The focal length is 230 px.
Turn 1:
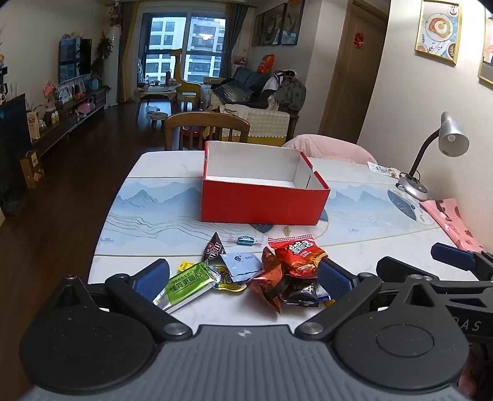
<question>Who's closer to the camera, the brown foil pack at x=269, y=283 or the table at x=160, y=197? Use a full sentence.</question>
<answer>Depth-wise, of the brown foil pack at x=269, y=283 and the table at x=160, y=197, the nearer is the brown foil pack.</answer>
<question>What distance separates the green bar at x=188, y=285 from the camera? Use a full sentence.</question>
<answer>The estimated depth of the green bar at x=188, y=285 from the camera is 34.9 cm.</answer>
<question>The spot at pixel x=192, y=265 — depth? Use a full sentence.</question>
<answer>Along the camera's viewing axis, the spot at pixel x=192, y=265 is 39.6 cm out.</answer>
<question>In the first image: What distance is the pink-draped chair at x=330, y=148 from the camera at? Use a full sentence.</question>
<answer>The estimated depth of the pink-draped chair at x=330, y=148 from the camera is 107.5 cm.</answer>
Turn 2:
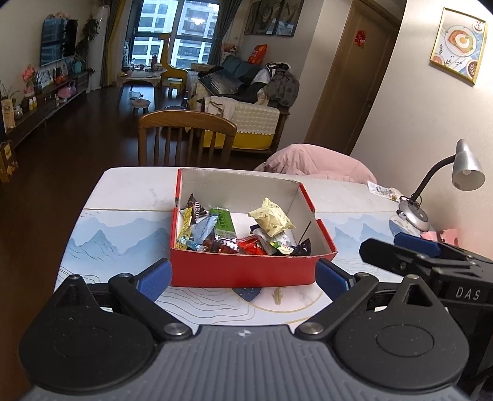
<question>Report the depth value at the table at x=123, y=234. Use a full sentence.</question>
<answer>Seen from the camera, the table at x=123, y=234 lies at a depth of 43.0 cm.</answer>
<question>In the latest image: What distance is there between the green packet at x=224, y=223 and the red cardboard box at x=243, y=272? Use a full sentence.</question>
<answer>Between the green packet at x=224, y=223 and the red cardboard box at x=243, y=272, the distance is 14.5 cm.</answer>
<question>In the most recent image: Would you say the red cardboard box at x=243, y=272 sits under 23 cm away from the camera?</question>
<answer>no</answer>
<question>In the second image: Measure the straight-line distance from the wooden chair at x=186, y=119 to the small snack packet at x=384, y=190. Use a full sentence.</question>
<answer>The actual distance between the wooden chair at x=186, y=119 and the small snack packet at x=384, y=190 is close to 94.3 cm.</answer>
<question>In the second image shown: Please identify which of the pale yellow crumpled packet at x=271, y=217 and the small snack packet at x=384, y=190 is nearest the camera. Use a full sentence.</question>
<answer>Depth-wise, of the pale yellow crumpled packet at x=271, y=217 and the small snack packet at x=384, y=190, the nearer is the pale yellow crumpled packet.</answer>
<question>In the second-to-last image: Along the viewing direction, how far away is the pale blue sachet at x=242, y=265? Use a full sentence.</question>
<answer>The estimated depth of the pale blue sachet at x=242, y=265 from the camera is 39.5 cm.</answer>
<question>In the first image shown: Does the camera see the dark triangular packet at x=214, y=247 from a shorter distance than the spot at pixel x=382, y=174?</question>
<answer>yes</answer>
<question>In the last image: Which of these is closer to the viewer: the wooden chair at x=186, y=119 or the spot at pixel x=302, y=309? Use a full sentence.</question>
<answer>Checking the wooden chair at x=186, y=119 against the spot at pixel x=302, y=309, the one with less depth is the spot at pixel x=302, y=309.</answer>
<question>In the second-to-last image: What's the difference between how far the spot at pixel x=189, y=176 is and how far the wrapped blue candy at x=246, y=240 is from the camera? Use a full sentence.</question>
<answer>The spot at pixel x=189, y=176 is farther from the camera than the wrapped blue candy at x=246, y=240 by 18.8 cm.</answer>
